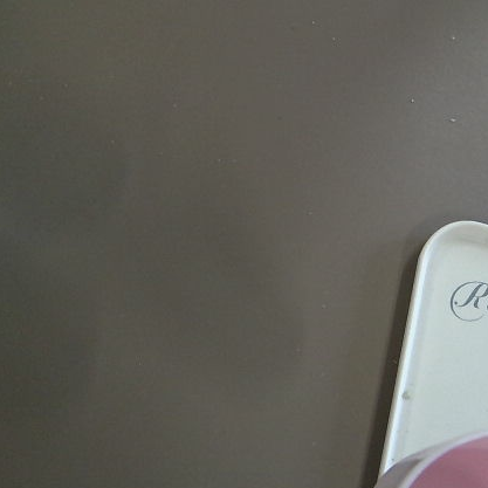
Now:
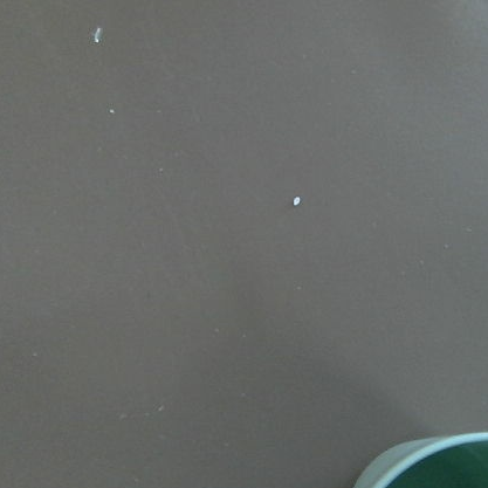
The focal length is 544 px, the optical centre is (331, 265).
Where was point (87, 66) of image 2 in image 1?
out of view
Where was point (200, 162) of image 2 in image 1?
out of view
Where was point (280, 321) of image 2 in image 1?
out of view
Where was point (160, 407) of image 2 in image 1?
out of view
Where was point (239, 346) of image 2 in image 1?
out of view
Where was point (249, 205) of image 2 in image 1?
out of view
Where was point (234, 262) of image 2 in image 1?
out of view
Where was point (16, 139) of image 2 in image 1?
out of view
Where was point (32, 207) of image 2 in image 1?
out of view
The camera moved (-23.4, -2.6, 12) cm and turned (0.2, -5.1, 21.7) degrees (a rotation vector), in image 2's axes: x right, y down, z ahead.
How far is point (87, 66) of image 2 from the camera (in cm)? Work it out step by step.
In image 1: out of view, so can't triangulate
Estimated depth: about 22.9 cm
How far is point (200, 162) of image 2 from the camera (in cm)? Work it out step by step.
In image 1: out of view, so can't triangulate
Estimated depth: about 22.2 cm
